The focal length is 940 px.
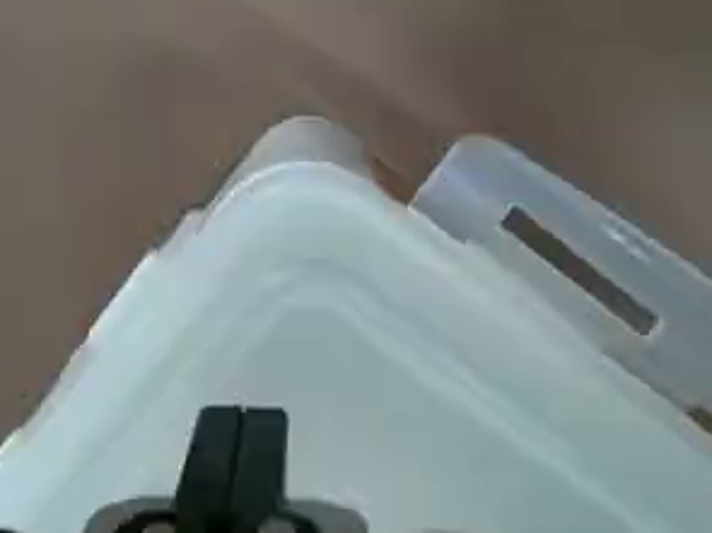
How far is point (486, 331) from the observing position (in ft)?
0.547

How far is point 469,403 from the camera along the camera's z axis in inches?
6.35

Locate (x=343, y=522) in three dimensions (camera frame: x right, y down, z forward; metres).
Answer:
(-0.002, 0.034, 0.133)

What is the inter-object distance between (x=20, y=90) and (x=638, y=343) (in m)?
0.192

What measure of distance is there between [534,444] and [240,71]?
0.156 metres

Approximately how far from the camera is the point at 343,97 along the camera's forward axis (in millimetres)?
280

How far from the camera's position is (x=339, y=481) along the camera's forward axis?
164 mm

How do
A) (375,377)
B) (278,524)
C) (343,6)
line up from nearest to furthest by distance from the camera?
(278,524) < (375,377) < (343,6)

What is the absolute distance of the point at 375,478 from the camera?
6.47 inches

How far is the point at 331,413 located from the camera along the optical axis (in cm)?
16.0

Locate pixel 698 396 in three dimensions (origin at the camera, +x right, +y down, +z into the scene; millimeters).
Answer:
(65, 24, 188)

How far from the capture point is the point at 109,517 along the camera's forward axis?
11.7 cm

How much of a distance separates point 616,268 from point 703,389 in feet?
0.099

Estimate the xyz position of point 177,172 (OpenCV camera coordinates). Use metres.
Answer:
(-0.055, -0.029, 0.285)

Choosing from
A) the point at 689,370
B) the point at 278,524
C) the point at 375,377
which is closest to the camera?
the point at 278,524

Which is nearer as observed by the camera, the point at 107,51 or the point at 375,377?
the point at 375,377

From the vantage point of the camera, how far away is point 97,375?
0.583 feet

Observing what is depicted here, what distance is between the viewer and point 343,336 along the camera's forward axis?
15.6cm

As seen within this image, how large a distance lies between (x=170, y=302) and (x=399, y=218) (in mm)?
44

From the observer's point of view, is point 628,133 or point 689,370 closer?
point 689,370

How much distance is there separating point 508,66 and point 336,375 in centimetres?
15.3

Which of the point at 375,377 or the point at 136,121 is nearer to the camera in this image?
the point at 375,377

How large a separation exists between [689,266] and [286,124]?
0.136 meters
